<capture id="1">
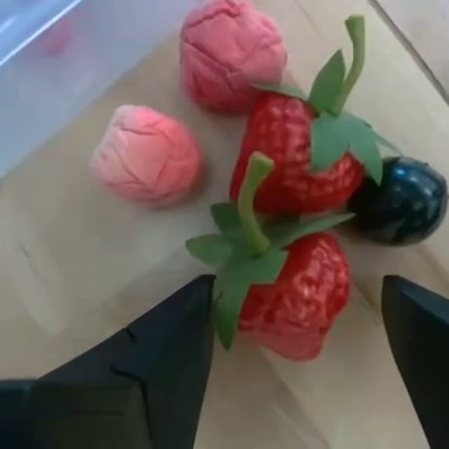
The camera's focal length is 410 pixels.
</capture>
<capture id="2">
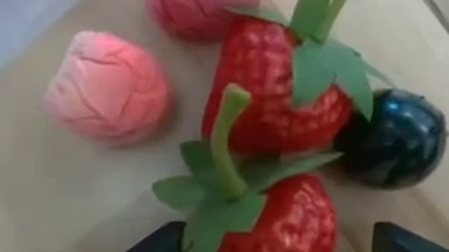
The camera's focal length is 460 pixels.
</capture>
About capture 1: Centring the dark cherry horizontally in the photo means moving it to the left.
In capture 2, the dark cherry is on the right.
